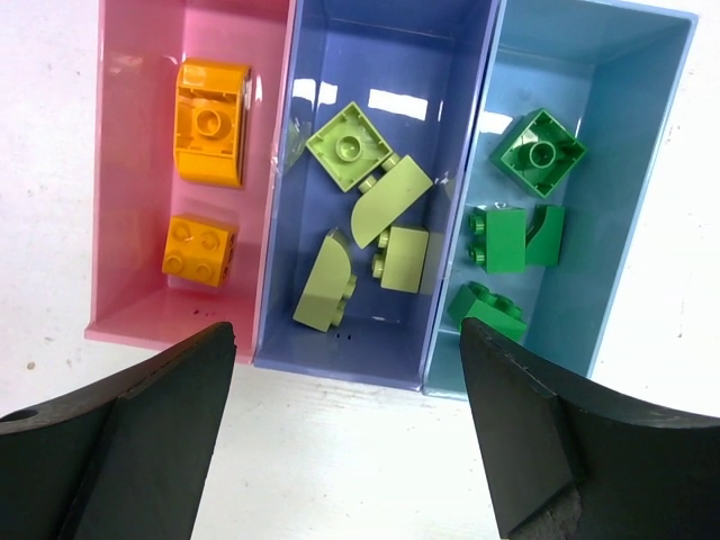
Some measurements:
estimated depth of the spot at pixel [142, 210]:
22 cm
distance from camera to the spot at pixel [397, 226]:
22 cm
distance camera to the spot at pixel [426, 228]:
23 cm
